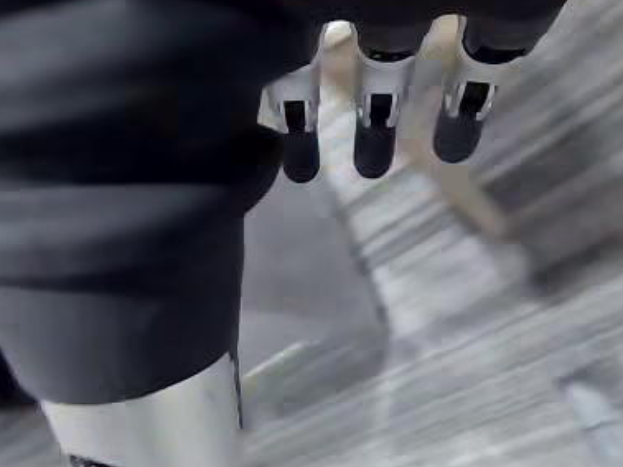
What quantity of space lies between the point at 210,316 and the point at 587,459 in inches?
21.95

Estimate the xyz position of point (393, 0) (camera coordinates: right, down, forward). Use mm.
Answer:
(10, -27, 62)

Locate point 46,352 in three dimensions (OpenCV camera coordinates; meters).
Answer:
(-0.051, 0.023, 0.094)

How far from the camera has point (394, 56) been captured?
106 mm

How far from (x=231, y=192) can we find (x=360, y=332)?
0.565 m

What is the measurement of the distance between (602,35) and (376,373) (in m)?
0.493

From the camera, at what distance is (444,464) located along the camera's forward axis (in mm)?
582

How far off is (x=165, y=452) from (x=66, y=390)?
0.069 feet

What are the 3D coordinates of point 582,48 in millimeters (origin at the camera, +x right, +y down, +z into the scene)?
(322, -217, 610)

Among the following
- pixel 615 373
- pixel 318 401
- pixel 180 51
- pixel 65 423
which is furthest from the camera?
pixel 318 401

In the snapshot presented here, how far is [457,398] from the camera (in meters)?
0.593

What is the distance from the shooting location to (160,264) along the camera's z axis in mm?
65

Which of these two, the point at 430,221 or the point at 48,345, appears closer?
the point at 48,345

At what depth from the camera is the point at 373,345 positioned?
0.669 metres

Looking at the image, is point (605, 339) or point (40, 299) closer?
point (40, 299)

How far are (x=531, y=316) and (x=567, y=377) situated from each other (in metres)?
0.078

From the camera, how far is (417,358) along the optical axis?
0.632m

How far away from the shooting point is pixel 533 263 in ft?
1.910

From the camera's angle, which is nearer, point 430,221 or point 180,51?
point 180,51

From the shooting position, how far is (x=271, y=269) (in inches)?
20.58

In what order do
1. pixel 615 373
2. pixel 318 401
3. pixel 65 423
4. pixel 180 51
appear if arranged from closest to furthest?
pixel 180 51 → pixel 65 423 → pixel 615 373 → pixel 318 401

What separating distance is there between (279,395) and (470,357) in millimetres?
299

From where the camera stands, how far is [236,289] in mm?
112
